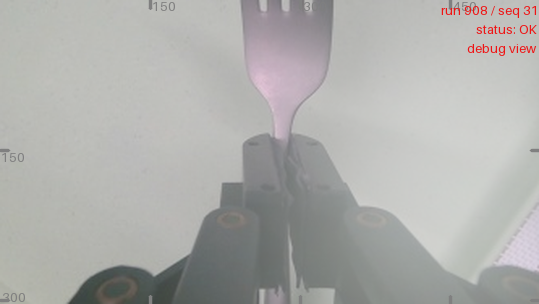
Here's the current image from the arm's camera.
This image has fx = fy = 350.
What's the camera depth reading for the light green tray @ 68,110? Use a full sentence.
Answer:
The distance between the lens and the light green tray @ 68,110 is 158 millimetres.
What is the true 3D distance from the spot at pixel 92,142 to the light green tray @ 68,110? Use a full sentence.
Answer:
The straight-line distance between the spot at pixel 92,142 and the light green tray @ 68,110 is 20 millimetres.
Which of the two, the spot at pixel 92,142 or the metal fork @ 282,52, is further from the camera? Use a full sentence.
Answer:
Of the spot at pixel 92,142 and the metal fork @ 282,52, the more remote from the camera is the spot at pixel 92,142.
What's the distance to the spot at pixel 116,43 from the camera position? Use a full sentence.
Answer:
By my estimate, the spot at pixel 116,43 is 151 millimetres from the camera.
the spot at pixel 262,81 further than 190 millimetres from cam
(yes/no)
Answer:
No.
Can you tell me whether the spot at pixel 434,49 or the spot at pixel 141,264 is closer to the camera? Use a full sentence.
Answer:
In this photo, of the spot at pixel 434,49 and the spot at pixel 141,264, the one closer to the camera is the spot at pixel 434,49.
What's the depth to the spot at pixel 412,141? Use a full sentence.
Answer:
Measured from the camera, the spot at pixel 412,141 is 133 millimetres away.
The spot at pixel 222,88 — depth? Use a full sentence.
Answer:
The estimated depth of the spot at pixel 222,88 from the camera is 145 millimetres.
